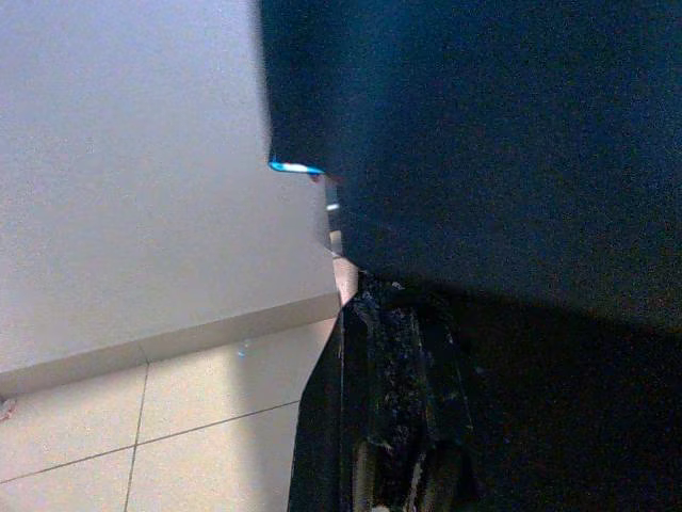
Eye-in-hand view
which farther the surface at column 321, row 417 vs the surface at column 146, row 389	The surface at column 146, row 389
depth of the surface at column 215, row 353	1098 mm
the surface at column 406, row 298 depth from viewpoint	85 mm
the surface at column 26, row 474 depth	897 mm
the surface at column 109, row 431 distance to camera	957 mm
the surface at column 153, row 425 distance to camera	958 mm
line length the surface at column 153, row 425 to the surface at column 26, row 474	255 mm
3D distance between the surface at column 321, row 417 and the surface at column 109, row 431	1087 mm
